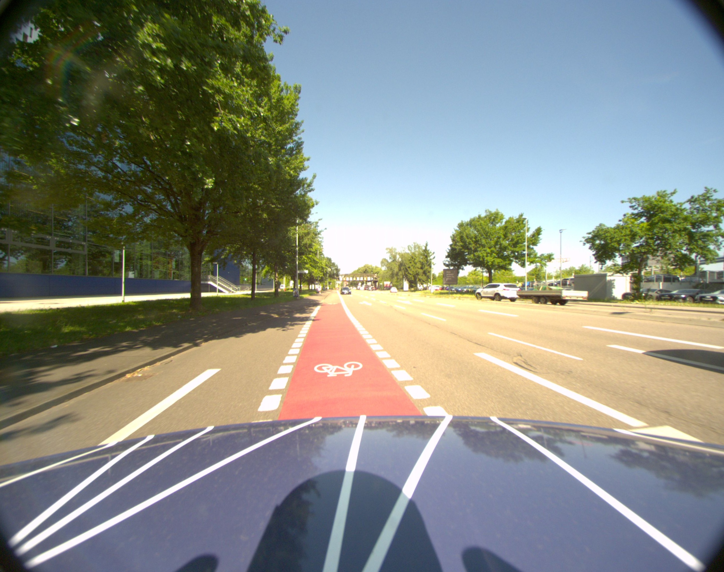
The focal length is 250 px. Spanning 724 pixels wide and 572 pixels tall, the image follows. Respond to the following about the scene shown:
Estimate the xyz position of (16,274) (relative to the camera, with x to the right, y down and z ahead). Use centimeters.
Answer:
(-2369, -95, 1739)

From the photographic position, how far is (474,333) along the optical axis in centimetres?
848

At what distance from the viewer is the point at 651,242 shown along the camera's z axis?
18702mm

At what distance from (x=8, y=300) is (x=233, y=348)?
73.0ft

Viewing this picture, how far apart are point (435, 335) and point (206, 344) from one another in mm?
7096

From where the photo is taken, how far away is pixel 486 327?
31.6ft

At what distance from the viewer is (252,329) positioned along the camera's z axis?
10491 mm

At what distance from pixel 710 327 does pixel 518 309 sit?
11.7m

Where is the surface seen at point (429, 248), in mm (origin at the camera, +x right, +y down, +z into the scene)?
(17798, -10848, 68468)

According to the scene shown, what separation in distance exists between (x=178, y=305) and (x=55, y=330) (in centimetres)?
959

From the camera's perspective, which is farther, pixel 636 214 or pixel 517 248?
pixel 517 248

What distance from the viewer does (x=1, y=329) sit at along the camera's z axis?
27.7 ft

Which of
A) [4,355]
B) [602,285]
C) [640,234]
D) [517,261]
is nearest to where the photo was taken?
[4,355]

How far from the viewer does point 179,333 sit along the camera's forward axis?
914 centimetres

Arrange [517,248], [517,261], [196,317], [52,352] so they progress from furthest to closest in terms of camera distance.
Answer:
[517,261]
[517,248]
[196,317]
[52,352]

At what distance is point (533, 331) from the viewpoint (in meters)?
8.51

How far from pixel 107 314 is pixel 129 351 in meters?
8.89

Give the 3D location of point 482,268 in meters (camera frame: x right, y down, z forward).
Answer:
(19.94, -3.36, 42.68)

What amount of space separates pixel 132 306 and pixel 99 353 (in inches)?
488

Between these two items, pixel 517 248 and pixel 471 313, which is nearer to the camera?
pixel 471 313

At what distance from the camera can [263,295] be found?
37.9 m

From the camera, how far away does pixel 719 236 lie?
56.0ft

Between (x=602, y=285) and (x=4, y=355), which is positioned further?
(x=602, y=285)
